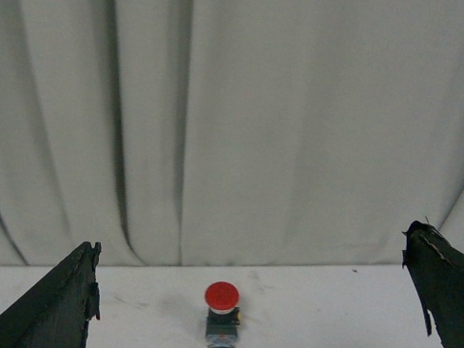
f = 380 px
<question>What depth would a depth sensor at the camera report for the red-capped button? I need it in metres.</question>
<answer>It's roughly 0.414 meters from the lens.</answer>
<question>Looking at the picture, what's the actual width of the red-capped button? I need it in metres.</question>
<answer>Approximately 0.036 meters.</answer>
